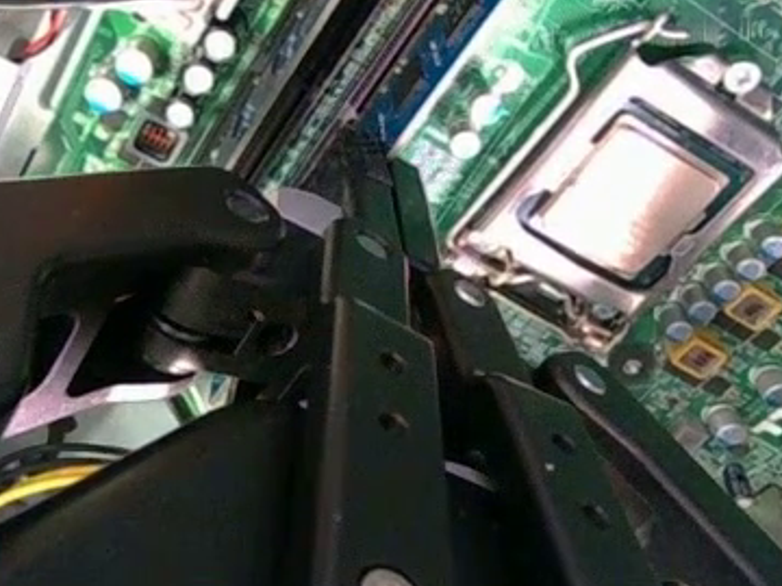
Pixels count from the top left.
Input: If the robot kept only the right half of the image, would the processor socket at x=604, y=211 still be visible?
Output: yes
Input: If the camera pans left, will the motherboard at x=672, y=48 drift toward the middle of the frame?
Output: no
Input: Suppose a robot must pull the processor socket at x=604, y=211, not push it, so it ends up further off-centre in the image. Which side of the processor socket at x=604, y=211 should the gripper hold, right or left?
Output: right
